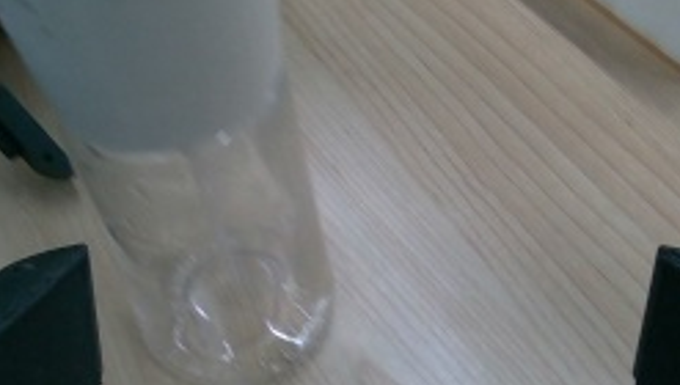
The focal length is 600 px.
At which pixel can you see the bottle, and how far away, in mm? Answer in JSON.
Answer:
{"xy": [205, 196], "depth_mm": 220}

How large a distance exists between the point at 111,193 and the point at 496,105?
154 mm

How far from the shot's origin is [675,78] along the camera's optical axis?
0.254 meters

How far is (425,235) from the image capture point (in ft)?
0.691

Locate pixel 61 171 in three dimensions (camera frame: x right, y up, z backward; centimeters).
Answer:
(-10.1, 0.7, -21.3)

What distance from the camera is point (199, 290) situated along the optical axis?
0.650ft

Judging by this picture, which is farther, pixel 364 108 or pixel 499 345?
pixel 364 108

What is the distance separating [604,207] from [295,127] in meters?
0.118

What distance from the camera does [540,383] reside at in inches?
7.10

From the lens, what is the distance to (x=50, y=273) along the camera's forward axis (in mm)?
75

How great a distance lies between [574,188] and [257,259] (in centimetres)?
11.7

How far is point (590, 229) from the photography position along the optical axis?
21.1cm

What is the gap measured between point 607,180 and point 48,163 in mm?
202

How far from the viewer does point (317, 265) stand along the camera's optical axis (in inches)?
8.00

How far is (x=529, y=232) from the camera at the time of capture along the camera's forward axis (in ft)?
0.692

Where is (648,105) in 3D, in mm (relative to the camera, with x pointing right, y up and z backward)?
(122, 34, -246)

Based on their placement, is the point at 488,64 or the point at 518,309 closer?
the point at 518,309
